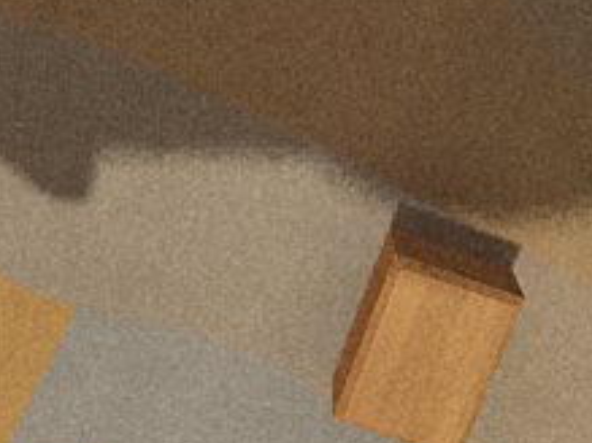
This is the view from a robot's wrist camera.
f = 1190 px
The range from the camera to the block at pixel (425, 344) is 19.2 centimeters.
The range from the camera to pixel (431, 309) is 19.0 centimeters.
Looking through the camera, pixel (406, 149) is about 20.3 centimeters away.
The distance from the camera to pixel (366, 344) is 19.3 centimeters.
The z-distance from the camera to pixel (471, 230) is 20.6 centimeters.
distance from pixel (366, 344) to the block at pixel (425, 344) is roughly 0.9 centimeters
